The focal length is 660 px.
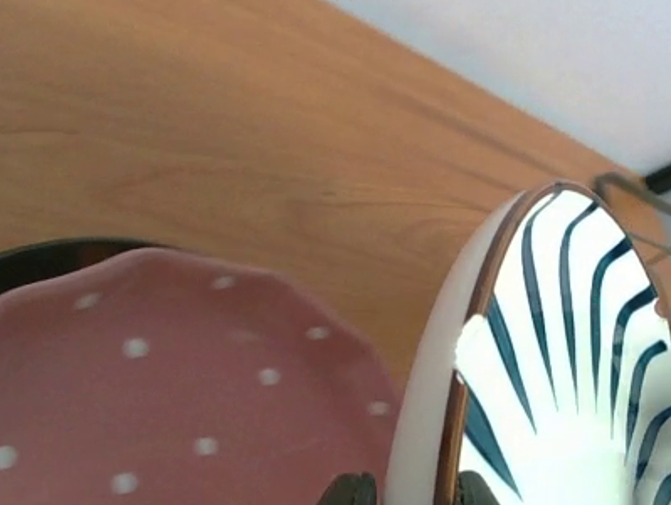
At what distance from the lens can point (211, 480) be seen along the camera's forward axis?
0.718ft

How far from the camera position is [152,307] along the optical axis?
22.7 cm

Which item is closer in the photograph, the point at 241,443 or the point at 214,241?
the point at 241,443

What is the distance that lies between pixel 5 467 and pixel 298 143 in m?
0.265

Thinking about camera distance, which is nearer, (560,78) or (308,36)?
(308,36)

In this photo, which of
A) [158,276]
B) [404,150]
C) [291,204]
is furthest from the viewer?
[404,150]

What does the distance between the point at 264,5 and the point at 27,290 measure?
307 millimetres

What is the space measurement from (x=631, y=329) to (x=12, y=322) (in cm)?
17.6

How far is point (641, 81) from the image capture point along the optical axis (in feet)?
2.267

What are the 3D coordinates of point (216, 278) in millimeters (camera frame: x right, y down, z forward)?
(-42, 10, 242)

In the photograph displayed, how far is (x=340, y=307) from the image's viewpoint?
1.217 ft

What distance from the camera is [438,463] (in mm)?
80

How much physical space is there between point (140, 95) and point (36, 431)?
0.195 meters

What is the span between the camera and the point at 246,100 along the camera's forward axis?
15.44 inches

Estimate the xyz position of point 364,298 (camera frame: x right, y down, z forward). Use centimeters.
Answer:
(1.7, 2.7, 38.7)

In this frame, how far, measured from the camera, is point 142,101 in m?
0.337

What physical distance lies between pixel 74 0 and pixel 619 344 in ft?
0.980

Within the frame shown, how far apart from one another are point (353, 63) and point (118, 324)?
13.02 inches

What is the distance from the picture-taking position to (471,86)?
626 mm

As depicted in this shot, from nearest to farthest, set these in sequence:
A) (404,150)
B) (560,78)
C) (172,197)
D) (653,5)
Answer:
1. (172,197)
2. (404,150)
3. (653,5)
4. (560,78)

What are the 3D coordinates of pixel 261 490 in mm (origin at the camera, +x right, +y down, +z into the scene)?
(-25, 83, 229)

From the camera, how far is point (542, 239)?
0.149 meters
